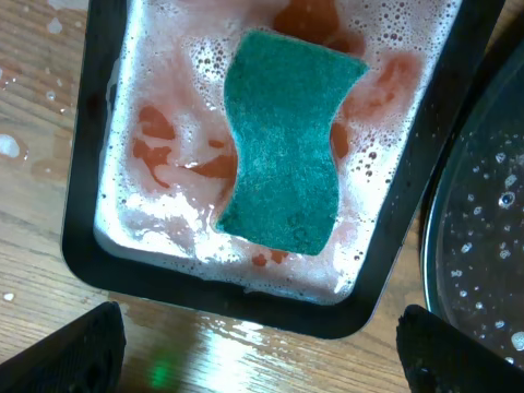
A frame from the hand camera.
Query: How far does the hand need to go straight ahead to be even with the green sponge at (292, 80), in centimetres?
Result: Roughly 11.8 cm.
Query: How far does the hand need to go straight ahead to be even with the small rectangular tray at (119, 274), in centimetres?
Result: Roughly 10.6 cm.
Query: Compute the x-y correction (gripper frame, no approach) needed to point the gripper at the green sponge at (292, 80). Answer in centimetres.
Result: 1.6 cm to the right, then 4.6 cm up.
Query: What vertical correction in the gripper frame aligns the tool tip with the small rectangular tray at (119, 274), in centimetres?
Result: 6.8 cm down.
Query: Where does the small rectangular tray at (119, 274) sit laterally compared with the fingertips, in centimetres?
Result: 8.8 cm to the left.
